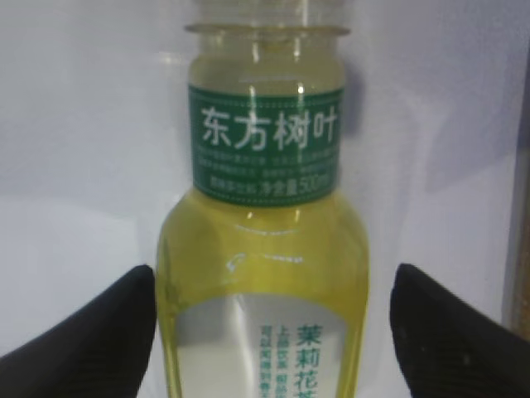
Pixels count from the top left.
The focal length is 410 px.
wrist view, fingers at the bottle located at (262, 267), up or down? up
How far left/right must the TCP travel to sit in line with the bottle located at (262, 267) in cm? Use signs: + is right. -0.3
